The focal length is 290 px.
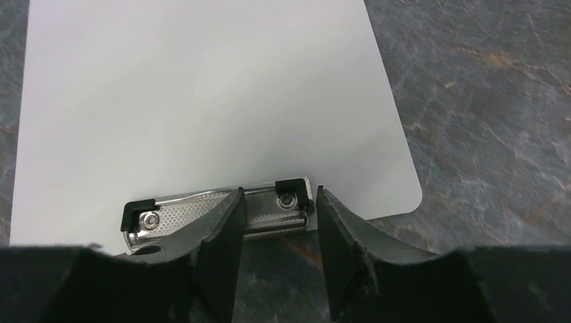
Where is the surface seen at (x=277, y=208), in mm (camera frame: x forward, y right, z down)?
(151, -4, 24)

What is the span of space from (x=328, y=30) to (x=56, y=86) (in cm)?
17.0

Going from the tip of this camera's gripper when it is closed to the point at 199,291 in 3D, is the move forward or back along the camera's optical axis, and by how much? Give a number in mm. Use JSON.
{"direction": "back", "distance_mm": 87}

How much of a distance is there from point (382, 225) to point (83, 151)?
17.0cm

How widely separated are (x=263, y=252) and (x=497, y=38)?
19.8 centimetres

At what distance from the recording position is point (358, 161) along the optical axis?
16.2 centimetres

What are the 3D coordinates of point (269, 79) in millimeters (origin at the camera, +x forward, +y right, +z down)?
(175, -9, -50)

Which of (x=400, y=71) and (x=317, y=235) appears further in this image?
(x=400, y=71)

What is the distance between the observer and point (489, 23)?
0.618 ft

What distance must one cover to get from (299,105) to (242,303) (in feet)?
0.365

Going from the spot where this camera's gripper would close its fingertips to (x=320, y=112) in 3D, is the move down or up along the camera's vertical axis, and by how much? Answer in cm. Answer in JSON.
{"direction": "up", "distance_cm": 4.6}

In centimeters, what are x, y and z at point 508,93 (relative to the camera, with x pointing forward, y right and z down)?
(17.5, 13.6, -4.2)

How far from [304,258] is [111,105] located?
0.140 metres

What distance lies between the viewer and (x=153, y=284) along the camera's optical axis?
1.87 inches

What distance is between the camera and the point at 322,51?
0.592 feet

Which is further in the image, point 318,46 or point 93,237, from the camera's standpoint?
point 318,46

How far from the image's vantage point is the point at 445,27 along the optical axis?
18.7cm

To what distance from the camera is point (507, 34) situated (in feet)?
0.611

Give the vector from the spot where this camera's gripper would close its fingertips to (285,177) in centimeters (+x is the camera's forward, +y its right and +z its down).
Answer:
(1.0, 0.2, -0.9)

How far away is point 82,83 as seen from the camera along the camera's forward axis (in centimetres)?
17.3

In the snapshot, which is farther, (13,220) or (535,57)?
(535,57)

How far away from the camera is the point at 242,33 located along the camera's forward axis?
18.3 centimetres

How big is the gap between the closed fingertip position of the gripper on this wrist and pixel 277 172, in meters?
0.016

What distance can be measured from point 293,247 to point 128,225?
0.277 ft

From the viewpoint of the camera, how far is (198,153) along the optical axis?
0.163 m
